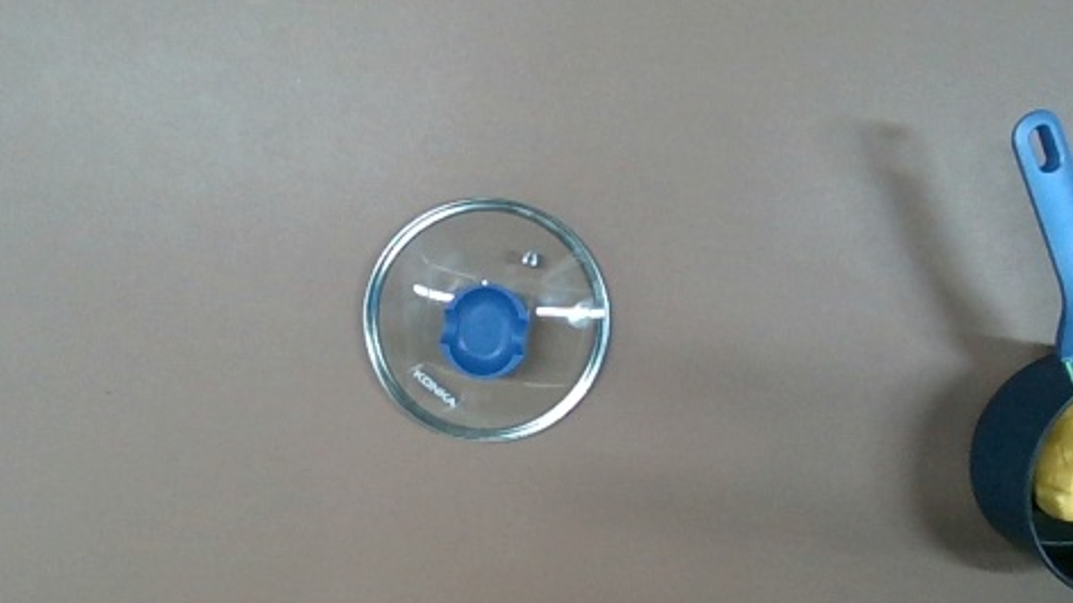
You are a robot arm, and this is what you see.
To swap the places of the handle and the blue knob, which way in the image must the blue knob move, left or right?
right

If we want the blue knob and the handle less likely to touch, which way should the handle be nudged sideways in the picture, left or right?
right

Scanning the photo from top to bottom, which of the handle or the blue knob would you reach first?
the handle

